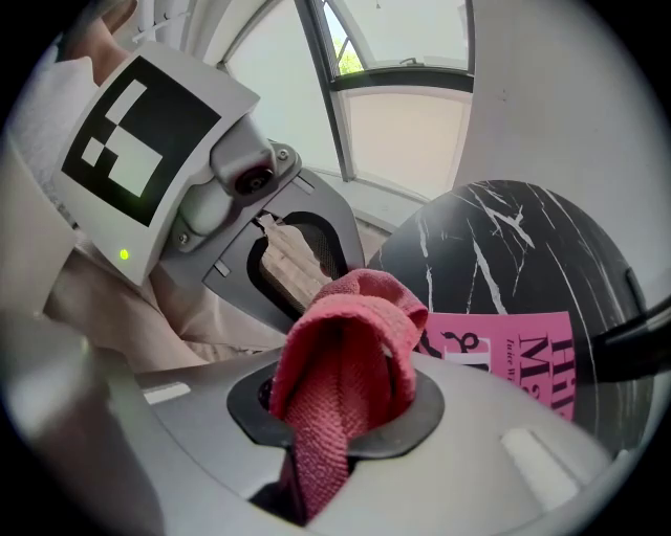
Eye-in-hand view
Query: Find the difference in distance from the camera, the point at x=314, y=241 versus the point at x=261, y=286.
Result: approx. 29 mm
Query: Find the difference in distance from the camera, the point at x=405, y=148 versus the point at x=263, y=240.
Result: approx. 824 mm
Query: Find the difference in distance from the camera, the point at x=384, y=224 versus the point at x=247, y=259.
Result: approx. 1143 mm
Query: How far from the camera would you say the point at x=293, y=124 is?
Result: approx. 1410 mm
